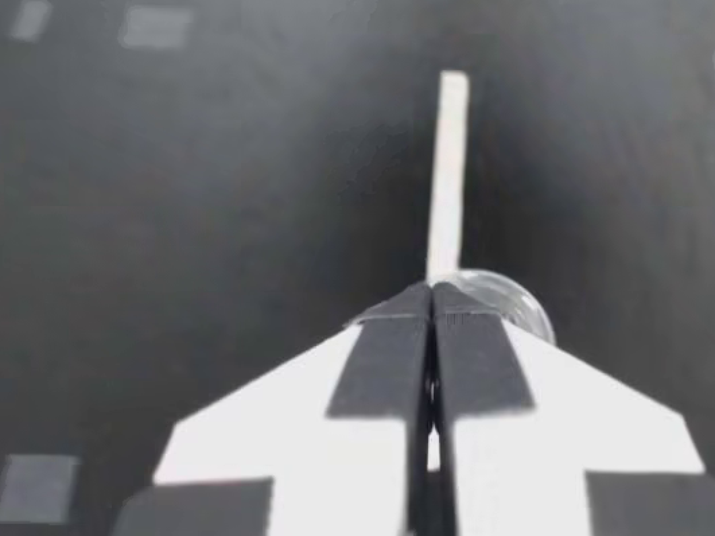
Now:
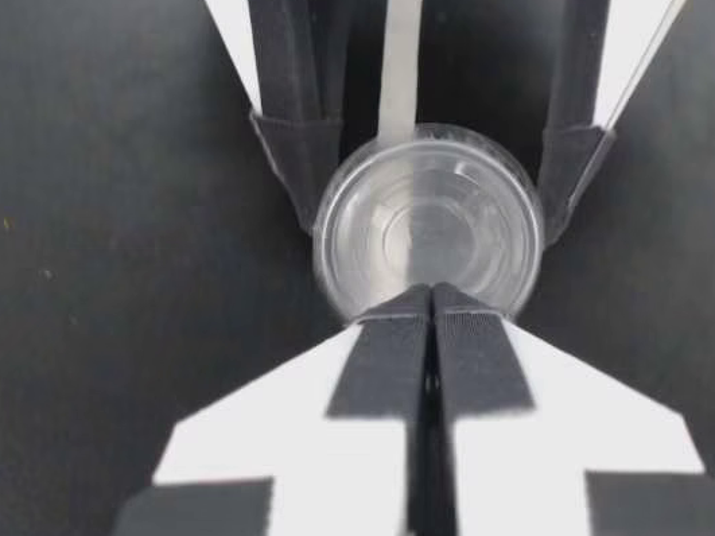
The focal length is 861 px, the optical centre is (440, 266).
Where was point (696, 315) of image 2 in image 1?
[679, 401]
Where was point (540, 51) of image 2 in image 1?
[553, 194]
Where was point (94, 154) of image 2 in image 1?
[213, 277]
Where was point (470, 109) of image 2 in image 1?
[500, 240]
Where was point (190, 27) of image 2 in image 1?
[283, 179]
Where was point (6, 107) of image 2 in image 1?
[146, 242]
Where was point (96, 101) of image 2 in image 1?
[213, 237]
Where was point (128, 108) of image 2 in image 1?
[238, 242]
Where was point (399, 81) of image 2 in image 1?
[444, 219]
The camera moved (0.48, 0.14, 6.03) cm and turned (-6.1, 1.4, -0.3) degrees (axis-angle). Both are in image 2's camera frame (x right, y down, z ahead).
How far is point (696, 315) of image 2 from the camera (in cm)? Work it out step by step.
In image 1: (679, 401)
Lens distortion: small
With the camera's turn undone = (679, 401) rotated by (6.1, -1.4, 0.3) degrees = (654, 309)
Shift in x = 654 - 696 = -42 px
Pixels from centre = 654 - 440 = 214 px
Depth = (focal length * move right - pixels from centre * move ahead) / shift = (861 * 0.48 - 214 * 6.03) / (-42) = (413.28 - 1290.42) / (-42) = -877.14 / (-42) = 20.9 cm
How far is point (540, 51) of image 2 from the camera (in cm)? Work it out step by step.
In image 1: (553, 194)
Lens distortion: small
With the camera's turn undone = (553, 194) rotated by (6.1, -1.4, 0.3) degrees = (534, 101)
Shift in y = 101 - 51 = 50 px
Pixels from centre = 101 - 266 = -165 px
Depth = (focal length * move down - pixels from centre * move ahead) / shift = (861 * 0.14 - (-165) * 6.03) / 50 = (120.54 - (-994.95)) / 50 = 1115.49 / 50 = 22.3 cm
